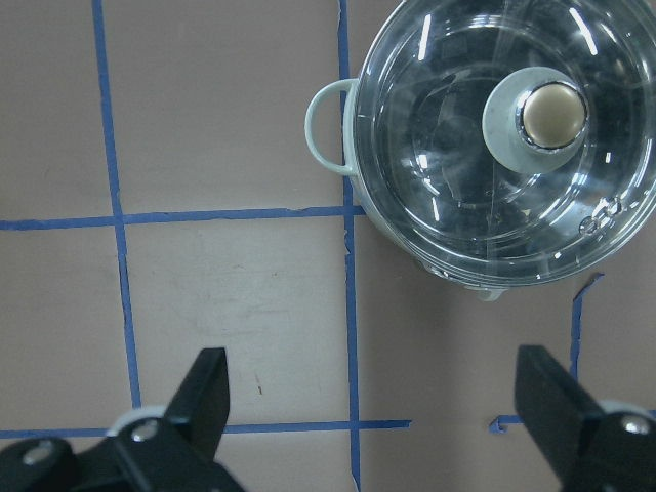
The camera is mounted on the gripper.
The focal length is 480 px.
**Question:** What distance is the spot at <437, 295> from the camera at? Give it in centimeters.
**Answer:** 50.3

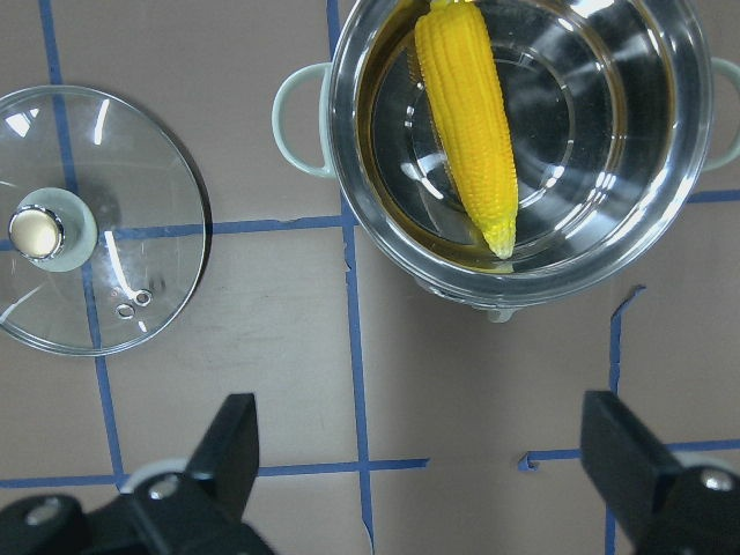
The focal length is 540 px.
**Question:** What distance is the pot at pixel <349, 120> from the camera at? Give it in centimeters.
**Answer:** 33.8

